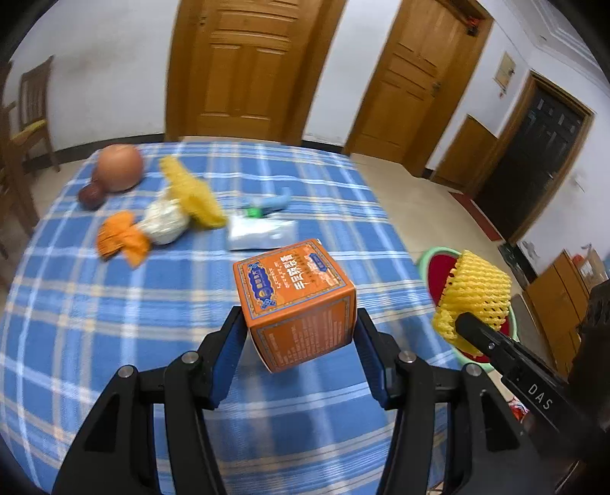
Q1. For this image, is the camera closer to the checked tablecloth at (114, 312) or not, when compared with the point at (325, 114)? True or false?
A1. True

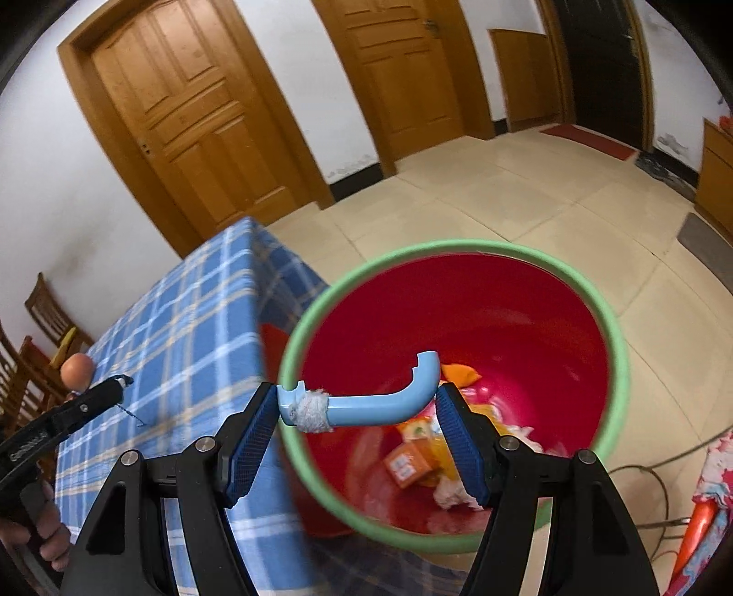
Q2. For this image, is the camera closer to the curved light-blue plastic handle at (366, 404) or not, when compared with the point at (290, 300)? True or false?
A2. True

